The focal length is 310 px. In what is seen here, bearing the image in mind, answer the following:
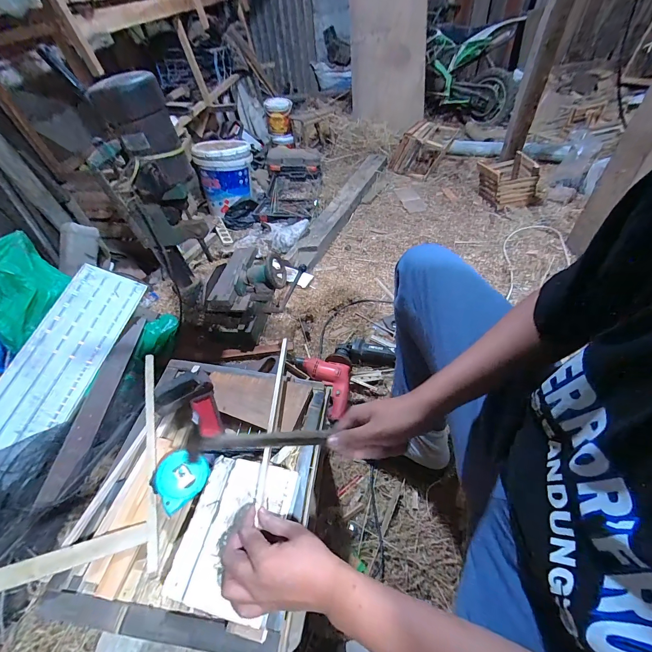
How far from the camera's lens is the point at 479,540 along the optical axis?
0.406 meters

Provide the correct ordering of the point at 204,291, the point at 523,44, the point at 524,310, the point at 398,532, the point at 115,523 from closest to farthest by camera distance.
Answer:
the point at 524,310 < the point at 115,523 < the point at 398,532 < the point at 204,291 < the point at 523,44

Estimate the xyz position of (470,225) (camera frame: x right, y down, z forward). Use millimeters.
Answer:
(688, -480, 1488)

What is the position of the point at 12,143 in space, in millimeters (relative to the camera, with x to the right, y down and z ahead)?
(-1150, -669, 1147)

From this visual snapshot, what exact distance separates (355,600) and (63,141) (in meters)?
2.145

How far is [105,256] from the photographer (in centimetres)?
132.7

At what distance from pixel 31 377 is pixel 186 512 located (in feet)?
2.656

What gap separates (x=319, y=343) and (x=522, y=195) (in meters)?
1.187

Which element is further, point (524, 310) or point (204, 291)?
point (204, 291)

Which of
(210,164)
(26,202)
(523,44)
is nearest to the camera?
(26,202)

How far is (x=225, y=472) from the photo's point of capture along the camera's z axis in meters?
0.489

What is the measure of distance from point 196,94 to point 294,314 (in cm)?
181.7

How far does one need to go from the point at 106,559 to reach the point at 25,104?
1.932 m

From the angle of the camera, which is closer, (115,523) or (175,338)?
(115,523)

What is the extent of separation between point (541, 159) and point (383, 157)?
855 millimetres

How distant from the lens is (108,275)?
1.077 meters

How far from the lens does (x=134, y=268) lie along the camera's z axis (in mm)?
1516

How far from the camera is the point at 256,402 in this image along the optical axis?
58.2cm

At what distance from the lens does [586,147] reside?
1.404 m

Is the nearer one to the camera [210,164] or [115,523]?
[115,523]

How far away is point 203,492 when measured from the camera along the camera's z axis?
18.64 inches

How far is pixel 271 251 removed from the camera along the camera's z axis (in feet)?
4.726

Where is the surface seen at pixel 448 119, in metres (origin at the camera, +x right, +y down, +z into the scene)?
(0.900, -1.523, 2.299)
